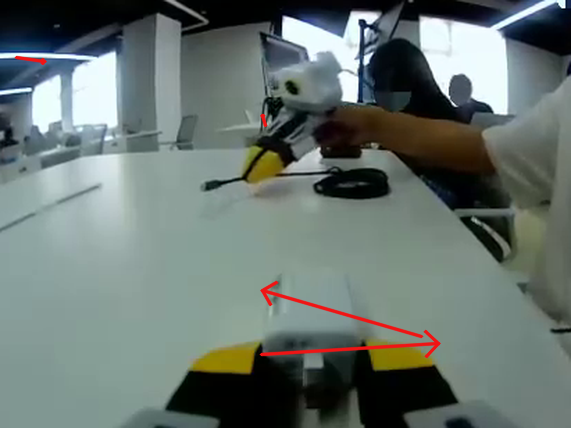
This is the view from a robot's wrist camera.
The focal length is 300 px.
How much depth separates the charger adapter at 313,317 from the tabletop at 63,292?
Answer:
2.1in
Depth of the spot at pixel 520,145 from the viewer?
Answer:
12.2in
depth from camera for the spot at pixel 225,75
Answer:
175.6in
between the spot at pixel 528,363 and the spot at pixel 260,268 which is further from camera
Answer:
the spot at pixel 260,268
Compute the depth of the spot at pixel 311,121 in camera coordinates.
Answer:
14.9in
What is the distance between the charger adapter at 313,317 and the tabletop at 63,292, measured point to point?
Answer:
7.2in
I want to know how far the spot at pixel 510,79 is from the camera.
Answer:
143.8in
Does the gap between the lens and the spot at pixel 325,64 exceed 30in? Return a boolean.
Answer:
false
